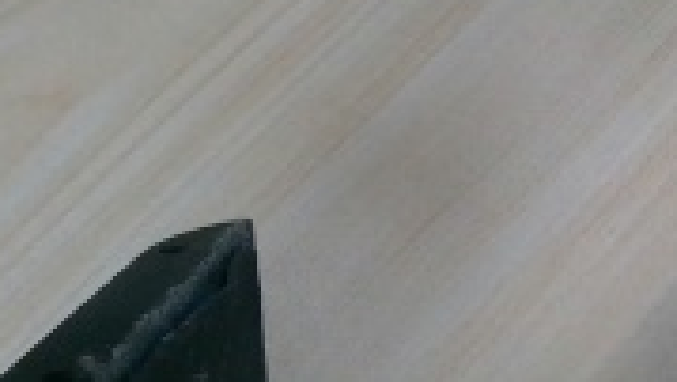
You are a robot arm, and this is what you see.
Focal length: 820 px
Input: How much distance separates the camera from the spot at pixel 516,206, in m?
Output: Roughly 0.159 m.
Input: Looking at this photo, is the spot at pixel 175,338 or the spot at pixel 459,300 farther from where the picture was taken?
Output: The farther one is the spot at pixel 459,300.
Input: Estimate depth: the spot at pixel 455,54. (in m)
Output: Maybe 0.178 m.
